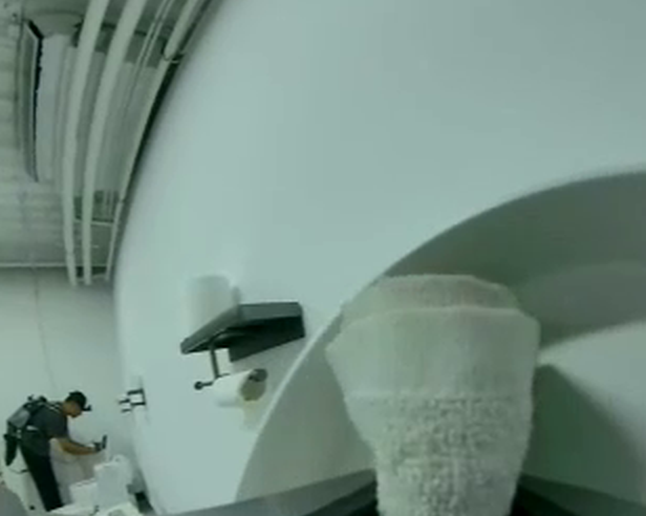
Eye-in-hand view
**From where this photo was taken, how far away is the cloth seen at [437, 439] (millimetres)?**
59mm

**Has the surface at [376, 131] got more than 800mm of space between it and the camera?**
No

**Is the surface at [586, 319] nearer to the camera than the surface at [445, 30], or the other way round?**
The surface at [586, 319]

**Distance from the cloth seen at [437, 439] to the surface at [376, 131] (millimetres)?**
356mm

**The surface at [579, 93] or the surface at [290, 246], which one's closer?**
The surface at [579, 93]

**please estimate depth for the surface at [634, 129]
Give it in millimetres.**
150mm

